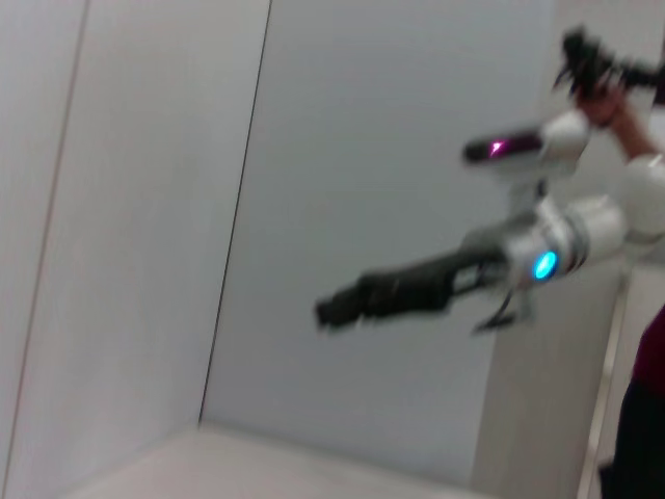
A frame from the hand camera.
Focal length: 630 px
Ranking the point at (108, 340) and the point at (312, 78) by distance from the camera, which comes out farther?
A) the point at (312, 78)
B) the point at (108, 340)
A)
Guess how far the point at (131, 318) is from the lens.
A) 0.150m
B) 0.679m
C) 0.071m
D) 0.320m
B)
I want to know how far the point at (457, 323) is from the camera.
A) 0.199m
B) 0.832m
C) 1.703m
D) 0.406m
B)
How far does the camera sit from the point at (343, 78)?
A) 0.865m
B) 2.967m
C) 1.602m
A)
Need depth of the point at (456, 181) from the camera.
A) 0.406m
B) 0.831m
B)
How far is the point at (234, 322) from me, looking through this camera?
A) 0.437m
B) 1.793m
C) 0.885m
C)
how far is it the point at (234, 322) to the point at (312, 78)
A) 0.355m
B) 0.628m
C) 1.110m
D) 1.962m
A)
